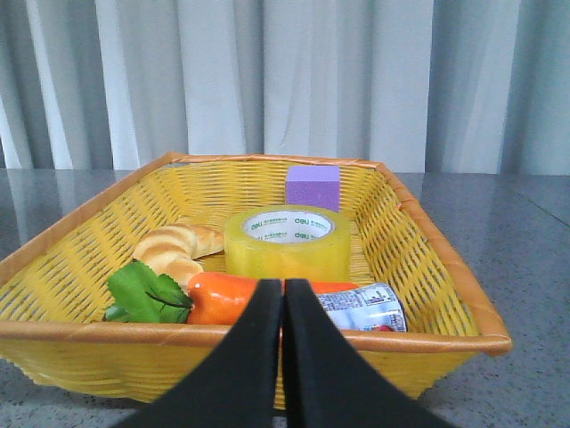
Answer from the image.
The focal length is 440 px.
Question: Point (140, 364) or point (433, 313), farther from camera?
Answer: point (433, 313)

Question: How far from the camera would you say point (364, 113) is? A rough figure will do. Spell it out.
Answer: seventy-one centimetres

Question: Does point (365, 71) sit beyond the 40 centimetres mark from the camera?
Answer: yep

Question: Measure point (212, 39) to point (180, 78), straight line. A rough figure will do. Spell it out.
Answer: nine centimetres

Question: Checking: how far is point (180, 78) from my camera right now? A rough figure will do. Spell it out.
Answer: seventy centimetres

